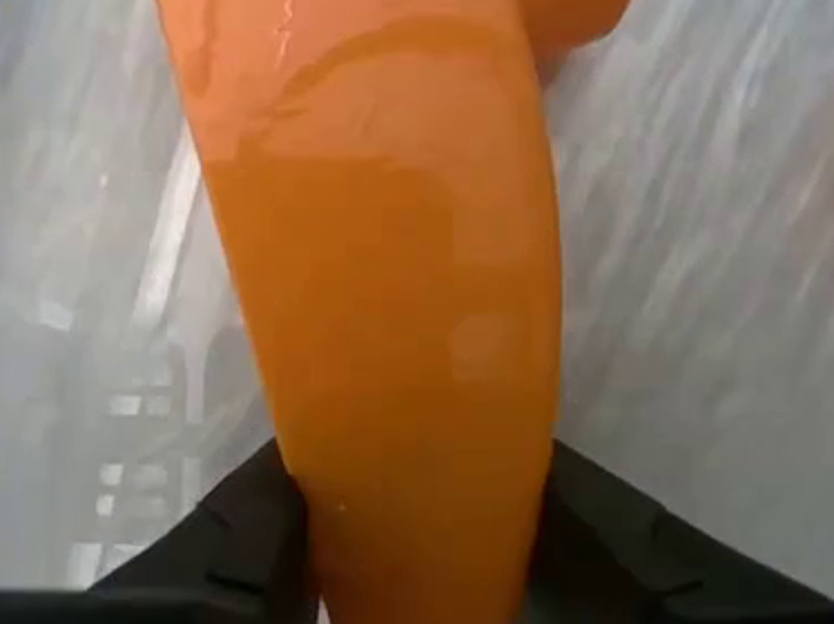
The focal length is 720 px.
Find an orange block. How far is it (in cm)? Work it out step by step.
Location: (351, 56)
Edges: (241, 301), (554, 217)
Size in pixels = √((554 − 241)² + (301 − 217)²) = 324 px
Actual size ≈ 2.9 cm
Distance = focal length × actual size ÷ size in pixels = 720 × 2.9 ÷ 324 = 6.4 cm
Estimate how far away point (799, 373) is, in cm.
11.2
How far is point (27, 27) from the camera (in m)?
0.110
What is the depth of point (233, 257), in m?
0.066
